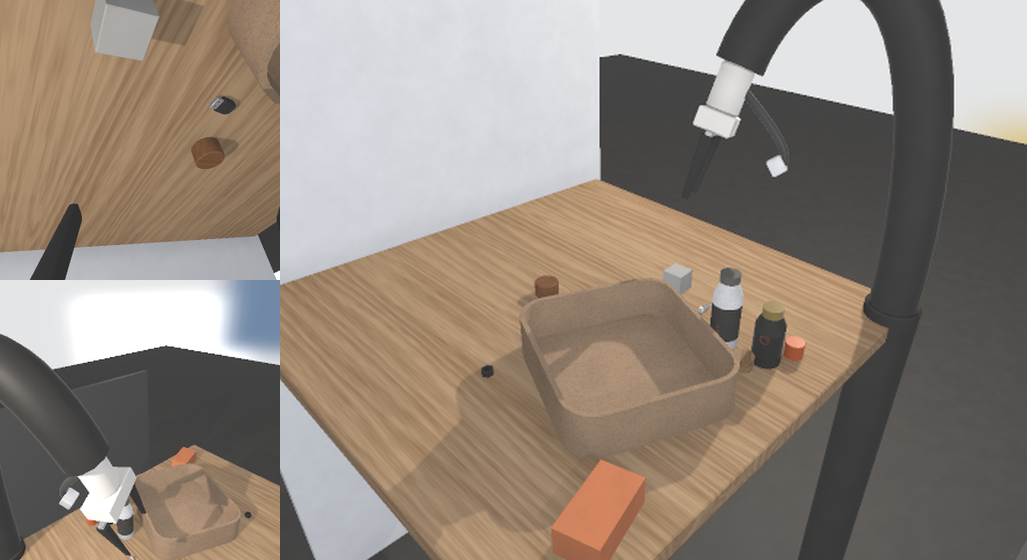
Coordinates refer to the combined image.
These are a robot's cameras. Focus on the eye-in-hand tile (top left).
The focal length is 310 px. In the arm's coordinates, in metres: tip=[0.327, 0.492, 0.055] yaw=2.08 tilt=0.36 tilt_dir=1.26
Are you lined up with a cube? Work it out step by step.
Cube: pixel (123, 24)
Spot straight below the gripper: (125, 23)
Offset right in the picture ≈ -0.001 m
Offset up in the picture ≈ 0.000 m
Picture right, in the arm's axes = (cos(yaw), sin(yaw)) = (cos(2.08), sin(2.08)) = (-0.487, 0.873)
Picture up, in the arm's axes = (-sin(yaw), cos(yaw)) = (-0.873, -0.487)
Move = offset right × picture right + offset up × picture up = -0.001 × (-0.487, 0.873) + 0.000 × (-0.873, -0.487) = (0.000, -0.001) m
New position = tip + move = (0.327, 0.492) + (0.000, -0.001) = (0.327, 0.491) m
Distance to move = √(0.000² + (-0.001)²) = 0.001 m
Lined up (within 0.02 m)? 0.001 < 0.02, so yes
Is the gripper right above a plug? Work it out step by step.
Plug: pixel (223, 105)
Spot straight below the gripper: (125, 23)
Offset right in the picture ≈ 0.093 m
Offset up in the picture ≈ -0.130 m
Picture right, in the arm's axes = (cos(yaw), sin(yaw)) = (cos(2.08), sin(2.08)) = (-0.487, 0.873)
Picture up, in the arm's axes = (-sin(yaw), cos(yaw)) = (-0.873, -0.487)
Move = offset right × picture right + offset up × picture up = 0.093 × (-0.487, 0.873) + (-0.130) × (-0.873, -0.487) = (0.068, 0.144) m
New position = tip + move = (0.327, 0.492) + (0.068, 0.144) = (0.395, 0.636) m
Distance to move = √(0.068² + 0.144²) = 0.159 m
Lined up (within 0.02 m)? 0.159 ≥ 0.02, so no
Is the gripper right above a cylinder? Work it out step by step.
Cylinder: pixel (207, 153)
Spot straight below the gripper: (125, 23)
Offset right in the picture ≈ 0.077 m
Offset up in the picture ≈ -0.196 m
Picture right, in the arm's axes = (cos(yaw), sin(yaw)) = (cos(2.08), sin(2.08)) = (-0.487, 0.873)
Picture up, in the arm's axes = (-sin(yaw), cos(yaw)) = (-0.873, -0.487)
Move = offset right × picture right + offset up × picture up = 0.077 × (-0.487, 0.873) + (-0.196) × (-0.873, -0.487) = (0.134, 0.163) m
New position = tip + move = (0.327, 0.492) + (0.134, 0.163) = (0.461, 0.655) m
Distance to move = √(0.134² + 0.163²) = 0.211 m
Lined up (within 0.02 m)? 0.211 ≥ 0.02, so no
